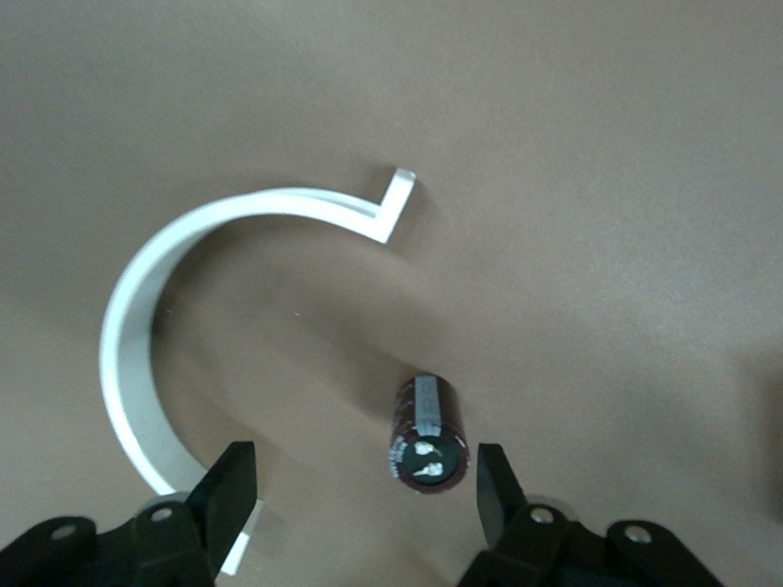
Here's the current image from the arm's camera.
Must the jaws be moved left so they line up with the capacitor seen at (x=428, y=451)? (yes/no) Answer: No
